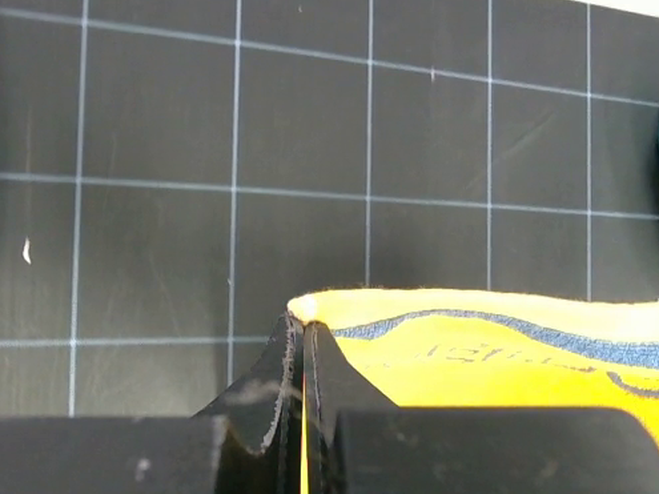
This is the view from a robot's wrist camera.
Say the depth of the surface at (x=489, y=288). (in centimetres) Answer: Approximately 43.7 centimetres.
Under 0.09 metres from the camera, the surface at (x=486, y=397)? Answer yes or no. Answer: No.
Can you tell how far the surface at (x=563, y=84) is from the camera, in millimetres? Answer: Approximately 475 millimetres.
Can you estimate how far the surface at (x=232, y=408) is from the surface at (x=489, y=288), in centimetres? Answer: Approximately 38.5 centimetres.
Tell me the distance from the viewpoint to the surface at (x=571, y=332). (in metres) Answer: Approximately 0.171 metres.
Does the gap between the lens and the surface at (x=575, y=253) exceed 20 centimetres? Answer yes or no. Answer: Yes.
